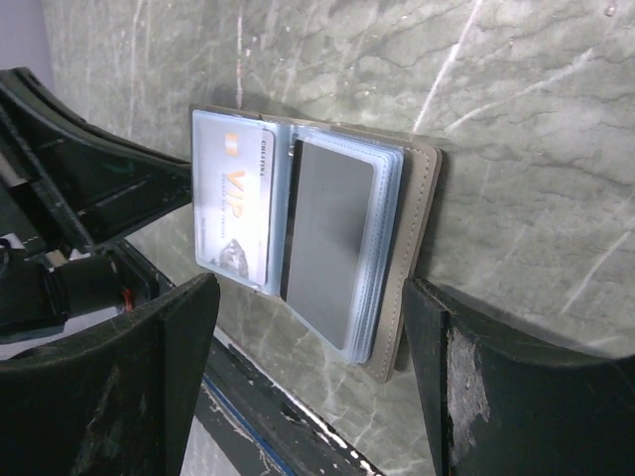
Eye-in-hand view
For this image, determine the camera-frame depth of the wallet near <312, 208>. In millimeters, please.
Roughly 177 mm.

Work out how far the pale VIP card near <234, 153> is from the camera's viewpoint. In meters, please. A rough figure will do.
Close to 0.20 m.

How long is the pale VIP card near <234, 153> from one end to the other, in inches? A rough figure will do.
Around 3 in, longest side.

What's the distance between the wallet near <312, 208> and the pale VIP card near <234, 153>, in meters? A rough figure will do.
I get 0.06 m.

